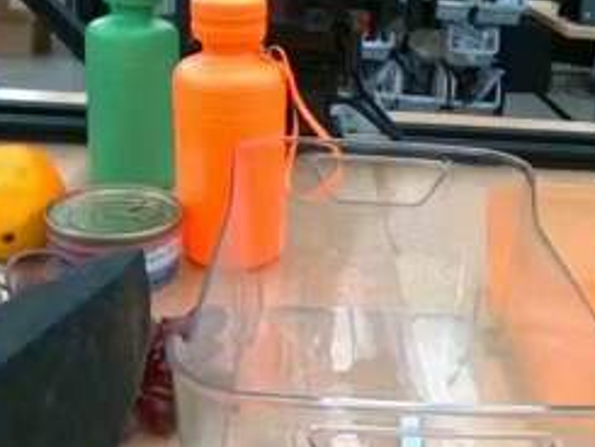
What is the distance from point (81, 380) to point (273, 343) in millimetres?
362

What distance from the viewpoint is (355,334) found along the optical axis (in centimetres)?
46.0

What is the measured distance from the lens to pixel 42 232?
0.528 m

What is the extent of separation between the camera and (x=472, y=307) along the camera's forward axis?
0.498 m

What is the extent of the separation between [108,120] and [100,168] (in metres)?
0.043

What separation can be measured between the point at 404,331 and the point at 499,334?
0.189 ft

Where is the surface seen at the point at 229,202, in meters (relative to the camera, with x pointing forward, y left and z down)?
(0.479, 0.040, -0.014)

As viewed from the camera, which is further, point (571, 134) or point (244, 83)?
point (571, 134)

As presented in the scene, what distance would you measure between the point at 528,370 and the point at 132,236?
24.1 cm

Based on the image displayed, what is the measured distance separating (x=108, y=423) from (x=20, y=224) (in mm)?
448

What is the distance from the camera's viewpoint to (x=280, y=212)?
0.517 m

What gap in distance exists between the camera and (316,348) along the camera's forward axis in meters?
0.445

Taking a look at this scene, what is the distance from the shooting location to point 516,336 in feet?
1.521

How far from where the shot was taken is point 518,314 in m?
0.477

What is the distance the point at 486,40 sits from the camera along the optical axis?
230.8 cm

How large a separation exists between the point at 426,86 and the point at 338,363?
2.048 meters

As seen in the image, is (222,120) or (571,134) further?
(571,134)

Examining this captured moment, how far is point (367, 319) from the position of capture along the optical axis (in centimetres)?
47.5

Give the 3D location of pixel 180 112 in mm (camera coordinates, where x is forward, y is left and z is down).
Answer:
(502, 73, -71)

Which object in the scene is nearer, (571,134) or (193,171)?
(193,171)

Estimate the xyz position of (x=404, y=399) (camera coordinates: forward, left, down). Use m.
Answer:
(0.412, -0.056, 0.090)
